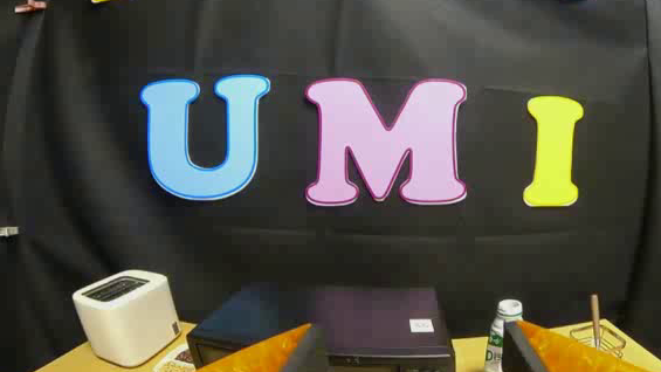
From where this photo was taken, how far away is the black toaster oven at pixel 363,367? I need it in millimeters. No need to be exact. Spell it out. Three hundred eighty-nine millimetres.
What is the distance between the camera and the white toaster at pixel 126,316? I need it in millimeters. No need to be exact. Spell it out. Five hundred eighty-four millimetres.
Please determine whether the point at 631,227 is closer to the camera than the point at 513,330. No.
How far is the point at 654,332 from me, looking through this camera? I need it in millimeters. No need to be exact. Spell it out. Seven hundred forty millimetres.
i need the depth for the point at 626,64
I need it in millimeters. No need to be exact. Spell it out. Eight hundred twenty-one millimetres.
What's the length of the vector from the black toaster oven at pixel 363,367 to the white toaster at pixel 126,316? I need it in millimeters. No need to be exact. Spell it out. Four hundred fifty-one millimetres.
Camera distance of the point at 351,122? I need it in millimeters. No need to be exact. Spell it out. Eight hundred fifty millimetres.
